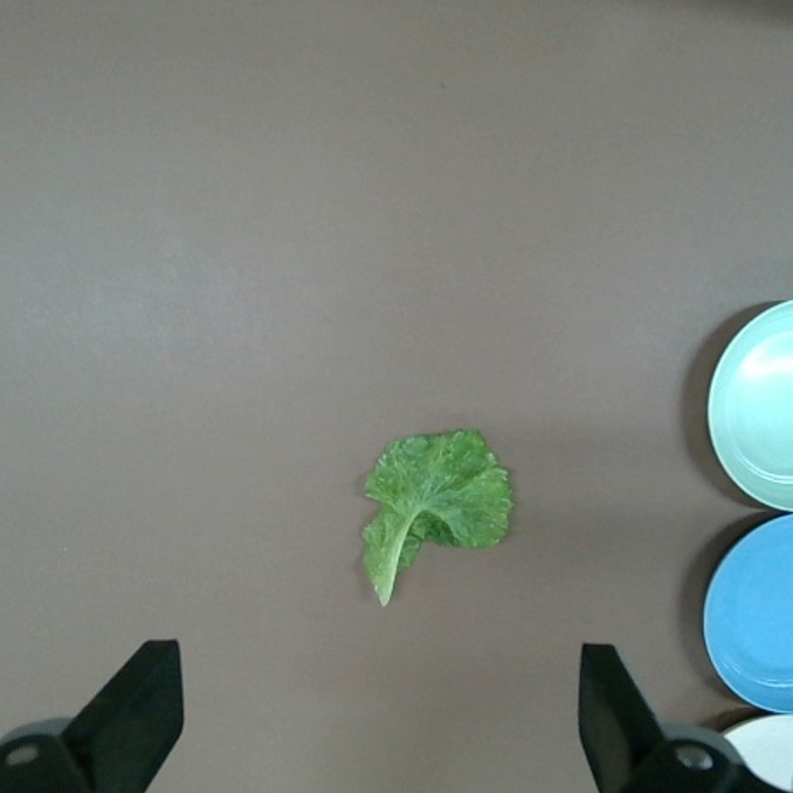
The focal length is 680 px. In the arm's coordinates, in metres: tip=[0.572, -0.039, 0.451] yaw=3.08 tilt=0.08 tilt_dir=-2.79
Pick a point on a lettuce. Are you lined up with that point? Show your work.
Lettuce: at (439, 488)
Where the gripper would land: (376, 467)
Offset right in the picture ≈ 0.055 m
Offset up in the picture ≈ -0.018 m
Picture right, in the arm's axes = (cos(yaw), sin(yaw)) = (cos(3.08), sin(3.08)) = (-0.998, 0.062)
Picture up, in the arm's axes = (-sin(yaw), cos(yaw)) = (-0.062, -0.998)
Move = offset right × picture right + offset up × picture up = 0.055 × (-0.998, 0.062) + (-0.018) × (-0.062, -0.998) = (-0.054, 0.021) m
New position = tip + move = (0.572, -0.039) + (-0.054, 0.021) = (0.518, -0.018) m
Length of the move = √((-0.054)² + 0.021²) = 0.058 m
Lined up (within 0.02 m)? 0.058 ≥ 0.02, so no
